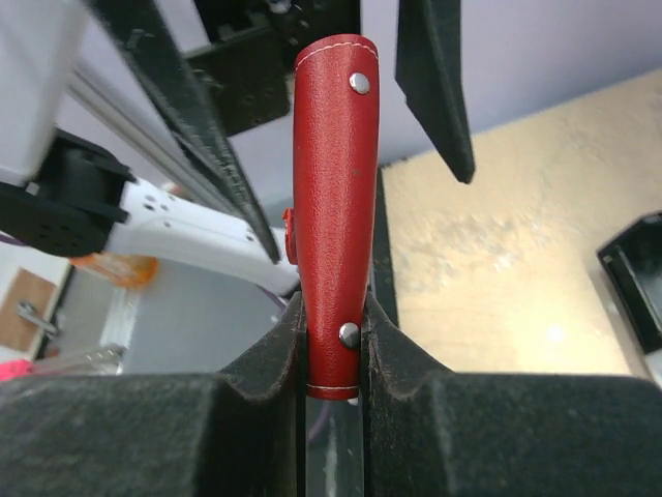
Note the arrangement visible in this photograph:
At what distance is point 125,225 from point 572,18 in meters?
0.604

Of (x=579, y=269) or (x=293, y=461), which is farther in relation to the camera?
(x=579, y=269)

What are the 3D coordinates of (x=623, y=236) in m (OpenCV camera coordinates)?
(0.293, -0.018, 0.412)

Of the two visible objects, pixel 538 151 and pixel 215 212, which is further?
pixel 538 151

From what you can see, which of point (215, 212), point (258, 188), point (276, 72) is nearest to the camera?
point (276, 72)

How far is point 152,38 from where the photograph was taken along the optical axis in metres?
0.137

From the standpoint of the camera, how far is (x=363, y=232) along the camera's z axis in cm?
11.7

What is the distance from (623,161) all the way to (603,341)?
0.243 m

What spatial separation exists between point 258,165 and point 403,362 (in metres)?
0.711

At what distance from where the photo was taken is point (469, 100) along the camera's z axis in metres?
0.631

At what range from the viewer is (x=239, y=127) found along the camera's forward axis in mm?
209

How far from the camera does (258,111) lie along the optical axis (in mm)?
205

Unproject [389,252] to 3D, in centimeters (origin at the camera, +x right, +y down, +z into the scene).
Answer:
(7.8, -0.3, 61.5)

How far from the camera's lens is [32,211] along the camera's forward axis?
0.314 metres

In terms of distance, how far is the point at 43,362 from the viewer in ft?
2.796

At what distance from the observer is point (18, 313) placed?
2.356 metres

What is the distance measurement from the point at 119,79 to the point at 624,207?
71.5 centimetres

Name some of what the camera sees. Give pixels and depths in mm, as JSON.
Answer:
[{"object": "red leather", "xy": [329, 176], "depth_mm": 116}]
